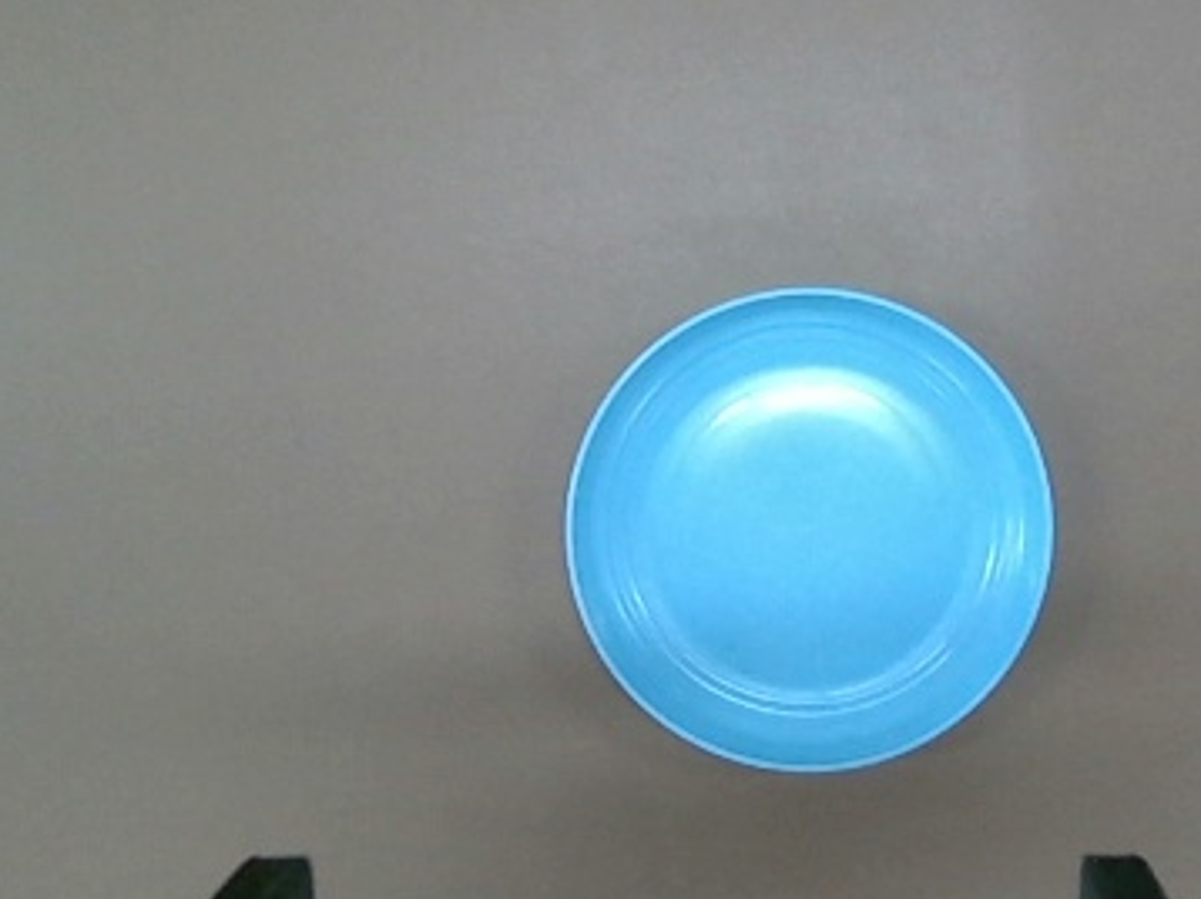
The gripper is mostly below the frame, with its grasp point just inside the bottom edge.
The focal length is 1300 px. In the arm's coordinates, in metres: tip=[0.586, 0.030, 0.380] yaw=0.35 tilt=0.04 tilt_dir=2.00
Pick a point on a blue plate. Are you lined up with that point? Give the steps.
Blue plate: at (813, 511)
Spot straight below the gripper: (762, 501)
Offset right in the picture ≈ 0.022 m
Offset up in the picture ≈ -0.005 m
Picture right, in the arm's axes = (cos(yaw), sin(yaw)) = (cos(0.35), sin(0.35)) = (0.939, 0.343)
Picture up, in the arm's axes = (-sin(yaw), cos(yaw)) = (-0.343, 0.939)
Move = offset right * picture right + offset up * picture up = 0.022 * (0.939, 0.343) + (-0.005) * (-0.343, 0.939) = (0.022, 0.003) m
Target = tip + move = (0.586, 0.030) + (0.022, 0.003) = (0.608, 0.033) m
Length of the move = sqrt(0.022^2 + 0.003^2) = 0.022 m
Lined up (within 0.02 m)? 0.022 >= 0.02, so no
